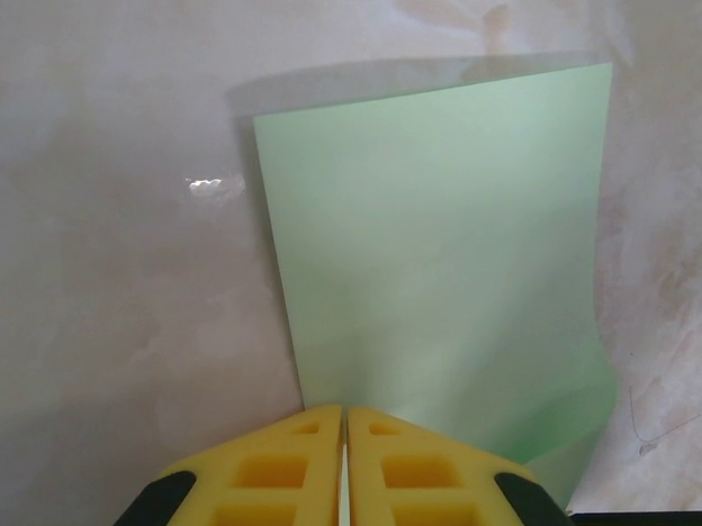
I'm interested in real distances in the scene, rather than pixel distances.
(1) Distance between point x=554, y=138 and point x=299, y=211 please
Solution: about 7.1 cm
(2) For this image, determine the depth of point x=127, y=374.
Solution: about 7.1 cm
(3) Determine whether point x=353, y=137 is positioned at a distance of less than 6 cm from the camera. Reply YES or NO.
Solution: NO
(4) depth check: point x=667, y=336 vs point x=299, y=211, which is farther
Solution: point x=667, y=336
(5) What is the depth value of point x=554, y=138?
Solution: about 11.2 cm
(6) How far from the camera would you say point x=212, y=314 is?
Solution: about 7.6 cm
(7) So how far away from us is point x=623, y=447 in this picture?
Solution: about 16.4 cm
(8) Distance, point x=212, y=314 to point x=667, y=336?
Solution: about 16.8 cm
